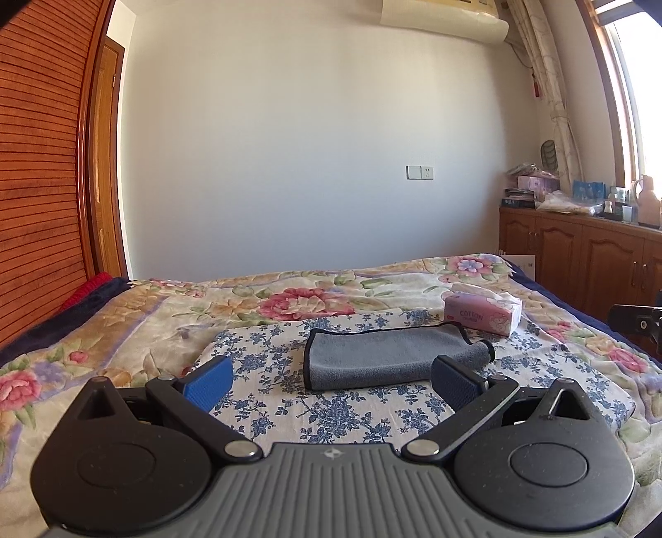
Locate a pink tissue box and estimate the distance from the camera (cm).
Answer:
[482,311], 57.3 cm

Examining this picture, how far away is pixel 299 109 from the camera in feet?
5.300

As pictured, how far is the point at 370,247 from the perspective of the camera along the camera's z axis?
1.883 metres

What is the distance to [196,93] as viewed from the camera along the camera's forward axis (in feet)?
4.964

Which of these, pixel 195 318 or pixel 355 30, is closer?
pixel 195 318

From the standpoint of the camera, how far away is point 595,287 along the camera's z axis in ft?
3.466

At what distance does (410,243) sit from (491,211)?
2.116ft

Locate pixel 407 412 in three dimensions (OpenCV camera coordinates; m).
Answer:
(0.094, 0.162, 0.365)

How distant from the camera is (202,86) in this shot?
1.502 m

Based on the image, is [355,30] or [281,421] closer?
[281,421]

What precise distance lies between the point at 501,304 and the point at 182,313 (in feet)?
2.635

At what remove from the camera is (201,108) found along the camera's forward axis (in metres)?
1.547

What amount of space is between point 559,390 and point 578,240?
157.8cm

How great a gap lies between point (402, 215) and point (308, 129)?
30.67 inches

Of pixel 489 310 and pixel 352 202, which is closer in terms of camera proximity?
pixel 489 310

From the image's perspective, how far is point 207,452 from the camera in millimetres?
61

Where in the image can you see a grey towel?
[385,358]

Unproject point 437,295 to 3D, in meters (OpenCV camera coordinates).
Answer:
(0.302, 0.026, 0.861)

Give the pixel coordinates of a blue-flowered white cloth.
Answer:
[331, 410]

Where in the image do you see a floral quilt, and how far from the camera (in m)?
(124, 331), 0.617 m

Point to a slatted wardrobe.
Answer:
(37, 207)

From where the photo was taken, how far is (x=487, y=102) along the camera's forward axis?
1.649 metres
